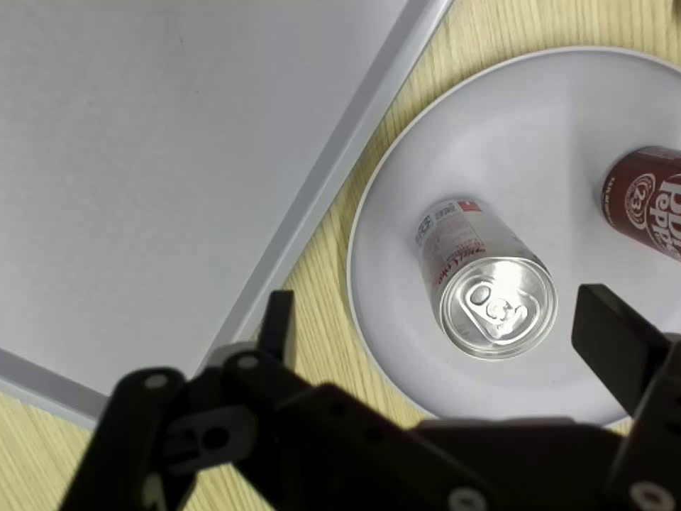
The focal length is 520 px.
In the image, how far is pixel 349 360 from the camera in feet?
1.216

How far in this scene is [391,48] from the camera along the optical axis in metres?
0.290

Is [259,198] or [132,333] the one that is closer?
[259,198]

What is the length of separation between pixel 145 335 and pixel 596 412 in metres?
0.328

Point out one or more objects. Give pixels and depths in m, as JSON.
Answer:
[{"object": "round plate", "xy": [538, 128], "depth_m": 0.313}, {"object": "silver can", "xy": [489, 283], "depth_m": 0.233}]

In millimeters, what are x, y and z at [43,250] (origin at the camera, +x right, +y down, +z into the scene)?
(-194, -3, 337)

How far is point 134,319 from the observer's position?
35.5 cm

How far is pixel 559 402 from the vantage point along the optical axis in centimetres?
37.8

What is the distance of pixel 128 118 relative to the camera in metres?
0.309

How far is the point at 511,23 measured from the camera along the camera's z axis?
296 mm

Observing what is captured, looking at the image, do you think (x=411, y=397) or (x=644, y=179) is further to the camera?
(x=411, y=397)

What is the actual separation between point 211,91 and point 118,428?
250 mm

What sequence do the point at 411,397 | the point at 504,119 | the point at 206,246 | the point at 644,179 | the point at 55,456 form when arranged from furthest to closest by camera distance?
the point at 55,456
the point at 411,397
the point at 206,246
the point at 504,119
the point at 644,179

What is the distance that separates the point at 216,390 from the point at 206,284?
24.3 cm

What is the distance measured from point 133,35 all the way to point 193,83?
1.61 inches

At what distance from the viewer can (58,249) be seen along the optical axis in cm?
33.7

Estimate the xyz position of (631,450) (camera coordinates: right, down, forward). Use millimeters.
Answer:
(44, 29, 78)

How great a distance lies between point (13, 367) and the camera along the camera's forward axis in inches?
14.13
